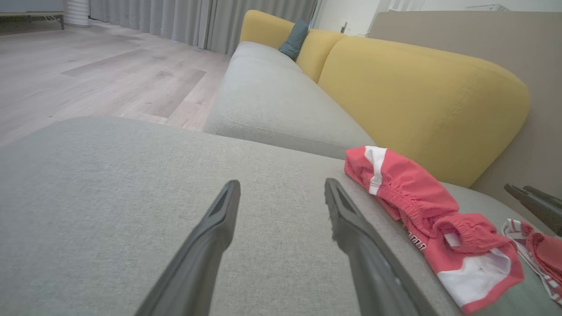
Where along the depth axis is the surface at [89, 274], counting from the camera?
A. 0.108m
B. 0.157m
B.

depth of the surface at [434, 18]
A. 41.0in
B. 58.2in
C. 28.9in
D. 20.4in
A.

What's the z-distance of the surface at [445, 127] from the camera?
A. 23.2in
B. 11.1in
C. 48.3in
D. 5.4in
A.

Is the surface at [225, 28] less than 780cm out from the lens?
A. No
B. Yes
B.

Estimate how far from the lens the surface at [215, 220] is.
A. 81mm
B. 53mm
A.

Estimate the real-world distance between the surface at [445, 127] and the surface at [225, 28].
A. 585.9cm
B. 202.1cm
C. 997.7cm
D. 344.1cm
D.

